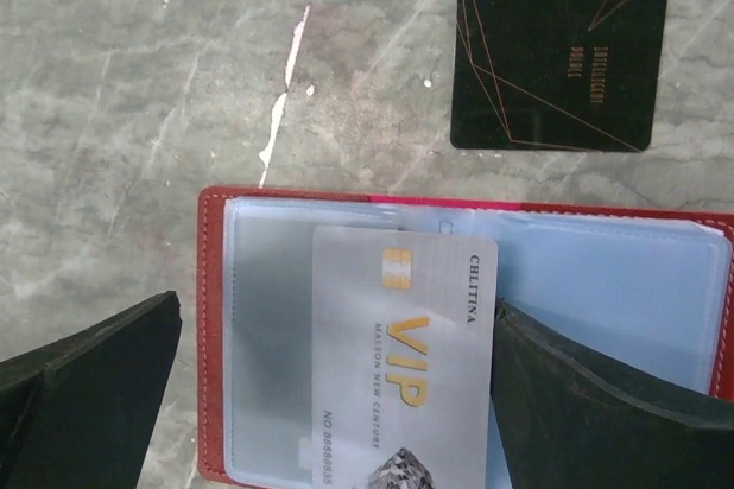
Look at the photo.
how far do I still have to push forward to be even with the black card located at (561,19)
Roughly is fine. It's 0.06 metres.
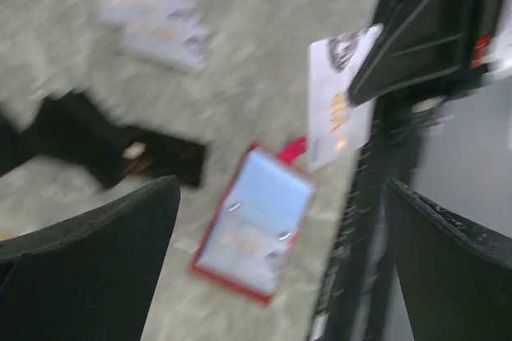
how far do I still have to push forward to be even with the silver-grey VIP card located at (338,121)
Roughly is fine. It's 0.08 metres.
